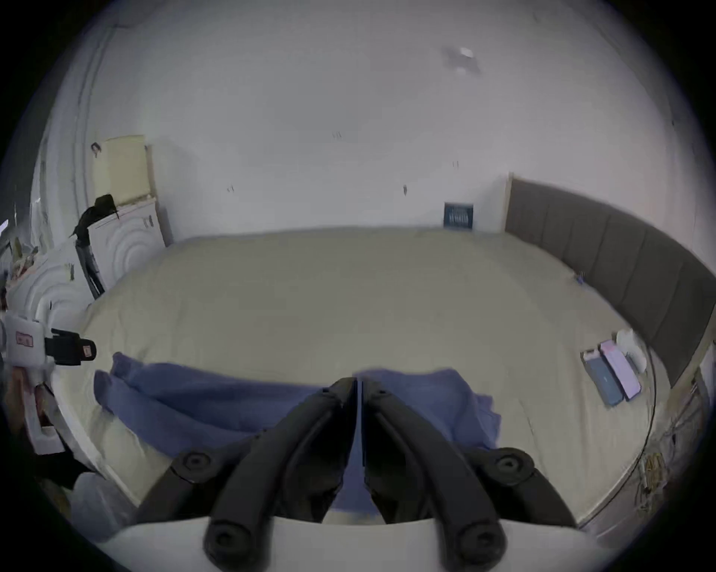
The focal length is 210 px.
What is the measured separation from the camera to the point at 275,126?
83.0 centimetres

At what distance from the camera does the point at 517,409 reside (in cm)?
21.3

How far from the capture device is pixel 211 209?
1.047m

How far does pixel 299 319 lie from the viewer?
0.402 meters

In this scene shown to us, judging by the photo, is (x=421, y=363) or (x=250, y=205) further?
(x=250, y=205)

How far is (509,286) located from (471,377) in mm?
335

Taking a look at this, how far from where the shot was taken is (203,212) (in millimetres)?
1050

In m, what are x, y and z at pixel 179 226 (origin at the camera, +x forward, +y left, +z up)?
(1.087, 1.232, 0.417)

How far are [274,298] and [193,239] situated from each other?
108.6 centimetres

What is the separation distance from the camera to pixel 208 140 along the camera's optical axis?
83.0 centimetres

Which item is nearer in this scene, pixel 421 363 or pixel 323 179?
pixel 421 363

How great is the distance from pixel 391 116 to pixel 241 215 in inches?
38.27

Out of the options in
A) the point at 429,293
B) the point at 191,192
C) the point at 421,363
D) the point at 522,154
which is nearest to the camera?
the point at 421,363

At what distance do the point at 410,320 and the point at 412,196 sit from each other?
836 mm

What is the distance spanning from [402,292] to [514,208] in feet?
2.950

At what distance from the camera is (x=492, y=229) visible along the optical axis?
1067mm

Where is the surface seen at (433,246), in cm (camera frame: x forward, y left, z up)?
(74.0, -27.6, 14.8)

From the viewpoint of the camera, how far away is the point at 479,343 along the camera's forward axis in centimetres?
32.8

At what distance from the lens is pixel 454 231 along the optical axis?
930 millimetres

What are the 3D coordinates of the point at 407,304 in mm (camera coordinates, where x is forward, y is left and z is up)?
(440, -104, -37)

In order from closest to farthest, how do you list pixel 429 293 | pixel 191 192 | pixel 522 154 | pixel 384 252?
pixel 429 293
pixel 384 252
pixel 522 154
pixel 191 192

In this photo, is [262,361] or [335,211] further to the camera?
[335,211]

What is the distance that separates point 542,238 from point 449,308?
0.686 m
